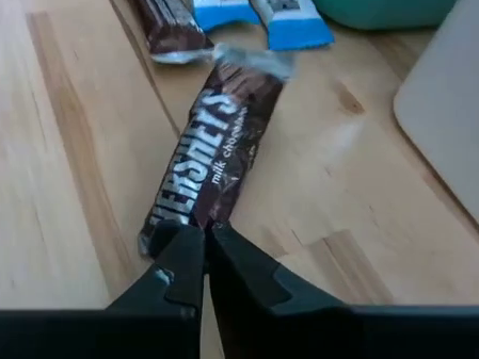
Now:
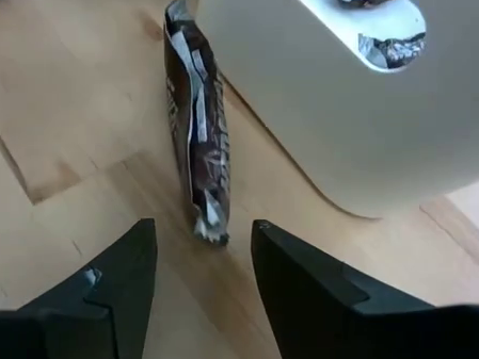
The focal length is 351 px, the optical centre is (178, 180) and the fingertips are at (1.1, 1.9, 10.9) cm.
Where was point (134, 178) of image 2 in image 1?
[336, 259]
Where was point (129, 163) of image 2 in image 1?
[331, 242]
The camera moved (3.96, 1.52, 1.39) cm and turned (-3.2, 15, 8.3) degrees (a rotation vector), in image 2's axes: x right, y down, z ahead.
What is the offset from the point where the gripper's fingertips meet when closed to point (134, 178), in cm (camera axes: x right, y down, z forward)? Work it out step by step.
In image 1: (336, 259)
Lens distortion: small
With the camera's turn undone = (336, 259) rotated by (3.2, -15, -8.3) degrees = (242, 218)
Shift in x = 242 - 134 = 108 px
Pixels from centre = 242 - 178 = 64 px
Depth = (focal length * move right - pixels from centre * move ahead) / shift = (351 * 3.96 - 64 * 1.39) / 108 = (1389.96 - 88.96) / 108 = 1301 / 108 = 12.0 cm
Right of the camera = (x - centre x) * depth / focal length = (134 - 178) * 12.0 / 351 = -1.5 cm
Down from the camera = (y - centre y) * depth / focal length = (178 - 180) * 12.0 / 351 = -0.1 cm
From the fingertips = (right, down, depth) - fingertips = (-1.5, -0.1, 12.0) - (1.1, 1.9, 10.9) = (-2.6, -2.0, 1.1) cm
Between the fingers? no
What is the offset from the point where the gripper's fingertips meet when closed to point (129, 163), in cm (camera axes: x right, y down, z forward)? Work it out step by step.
In image 1: (331, 242)
Lens distortion: small
With the camera's turn undone = (331, 242) rotated by (3.2, -15, -8.3) degrees = (236, 204)
Shift in x = 236 - 129 = 107 px
Pixels from centre = 236 - 178 = 58 px
Depth = (focal length * move right - pixels from centre * move ahead) / shift = (351 * 3.96 - 58 * 1.39) / 107 = (1389.96 - 80.62) / 107 = 1309.34 / 107 = 12.2 cm
Right of the camera = (x - centre x) * depth / focal length = (129 - 178) * 12.2 / 351 = -1.7 cm
Down from the camera = (y - centre y) * depth / focal length = (163 - 180) * 12.2 / 351 = -0.6 cm
From the fingertips = (right, down, depth) - fingertips = (-1.7, -0.6, 12.2) - (1.1, 1.9, 10.9) = (-2.8, -2.5, 1.3) cm
Between the fingers? no
